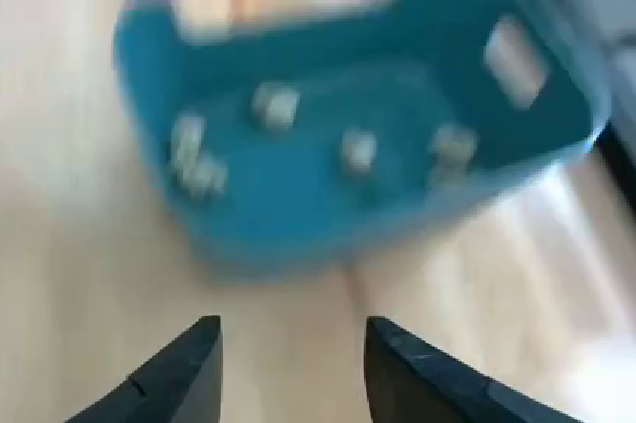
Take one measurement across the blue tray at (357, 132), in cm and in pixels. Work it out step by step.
Physical size: about 15.0 cm
Opposite edges: (142, 138), (601, 128)
Apparent size = sqrt((601 - 142)^2 + (138 - 128)^2) = 459 px
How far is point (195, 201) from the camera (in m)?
0.198
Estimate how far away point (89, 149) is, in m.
0.206
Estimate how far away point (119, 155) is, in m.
0.206
